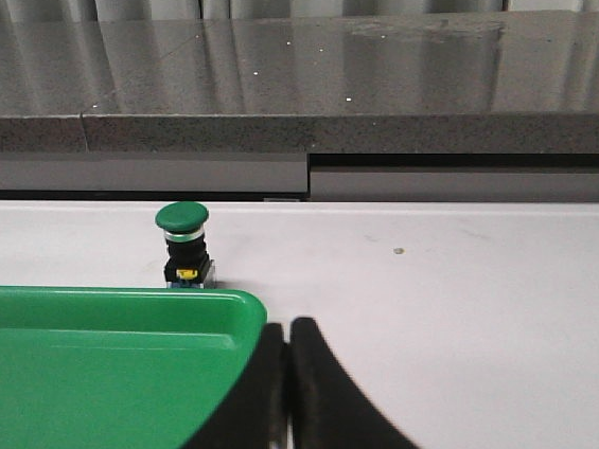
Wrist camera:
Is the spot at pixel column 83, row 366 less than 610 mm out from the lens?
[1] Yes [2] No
1
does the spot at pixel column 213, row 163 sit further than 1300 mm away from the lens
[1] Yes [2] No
2
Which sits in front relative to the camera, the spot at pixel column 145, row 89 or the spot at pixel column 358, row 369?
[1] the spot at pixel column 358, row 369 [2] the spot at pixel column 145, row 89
1
